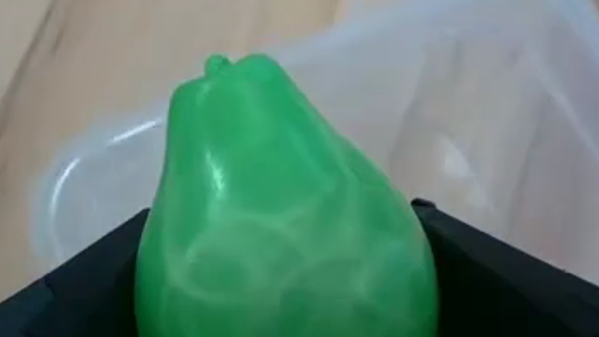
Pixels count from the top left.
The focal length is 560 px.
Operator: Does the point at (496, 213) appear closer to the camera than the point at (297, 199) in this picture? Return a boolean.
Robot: false
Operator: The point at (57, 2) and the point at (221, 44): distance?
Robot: 8.6 centimetres
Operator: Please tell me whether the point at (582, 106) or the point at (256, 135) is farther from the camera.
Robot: the point at (582, 106)
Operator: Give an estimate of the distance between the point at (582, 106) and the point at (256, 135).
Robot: 21.7 centimetres
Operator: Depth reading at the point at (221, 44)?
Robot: 25.9 centimetres
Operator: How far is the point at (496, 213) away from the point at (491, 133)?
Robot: 3.4 centimetres
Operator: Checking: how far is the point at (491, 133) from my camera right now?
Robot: 25.4 centimetres
